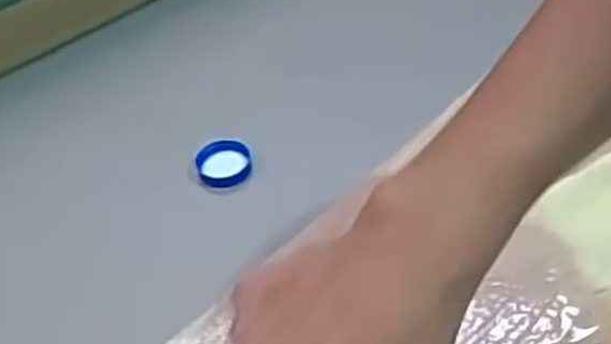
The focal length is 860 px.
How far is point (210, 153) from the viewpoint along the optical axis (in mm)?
660

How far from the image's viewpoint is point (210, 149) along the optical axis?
0.664 m

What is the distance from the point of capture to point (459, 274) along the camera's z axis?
12.41 inches

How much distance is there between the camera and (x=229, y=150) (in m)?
0.668

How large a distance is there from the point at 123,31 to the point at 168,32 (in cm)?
3.7

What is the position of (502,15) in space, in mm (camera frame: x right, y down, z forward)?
(206, -165, 885)

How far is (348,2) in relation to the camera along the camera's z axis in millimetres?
863

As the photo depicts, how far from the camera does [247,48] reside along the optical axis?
2.689 ft

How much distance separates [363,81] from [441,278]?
547 mm

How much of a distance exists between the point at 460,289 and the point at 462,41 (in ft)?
1.971

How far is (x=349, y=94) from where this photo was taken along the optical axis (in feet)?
2.764

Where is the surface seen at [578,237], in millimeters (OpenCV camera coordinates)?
(183, 44, 555)

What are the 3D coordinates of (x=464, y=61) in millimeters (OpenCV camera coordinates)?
(165, -116, 881)

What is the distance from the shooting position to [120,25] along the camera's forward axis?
78.1cm

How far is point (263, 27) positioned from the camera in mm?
829
